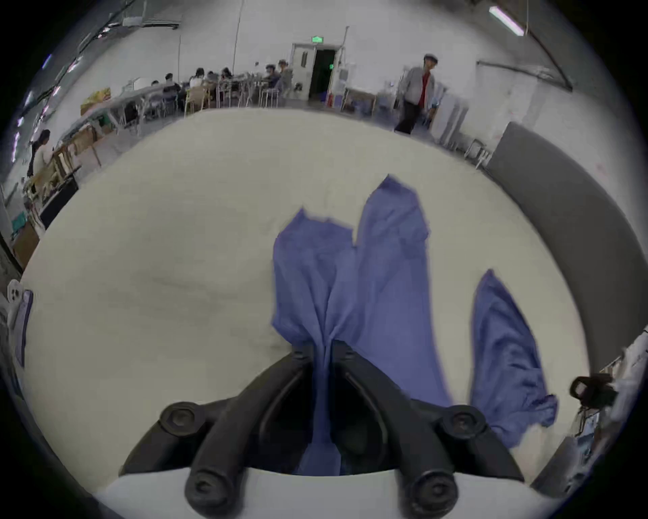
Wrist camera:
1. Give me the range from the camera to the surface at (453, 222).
Around 35.8 cm
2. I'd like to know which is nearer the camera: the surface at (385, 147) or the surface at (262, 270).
The surface at (262, 270)
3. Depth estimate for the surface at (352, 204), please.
Around 27.7 cm
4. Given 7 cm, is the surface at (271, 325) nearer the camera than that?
Nope
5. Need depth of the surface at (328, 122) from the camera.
Around 74.2 cm
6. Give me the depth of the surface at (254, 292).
Around 15.6 cm
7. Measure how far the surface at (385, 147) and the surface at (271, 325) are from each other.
Around 71.3 cm
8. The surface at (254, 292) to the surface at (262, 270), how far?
Around 2.4 cm
